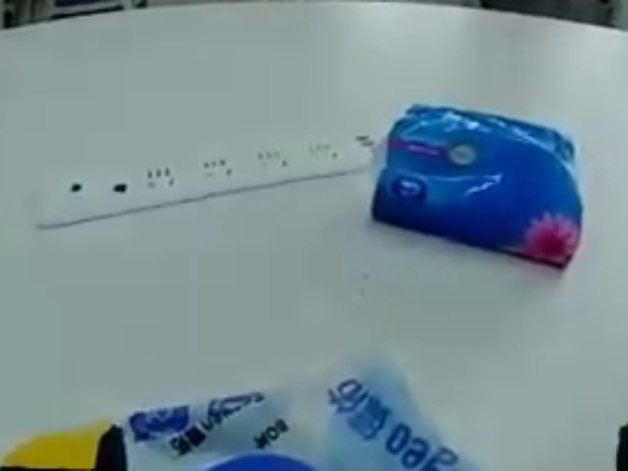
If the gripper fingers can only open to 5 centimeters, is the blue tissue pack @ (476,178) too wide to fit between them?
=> yep
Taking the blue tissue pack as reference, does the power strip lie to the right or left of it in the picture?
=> left
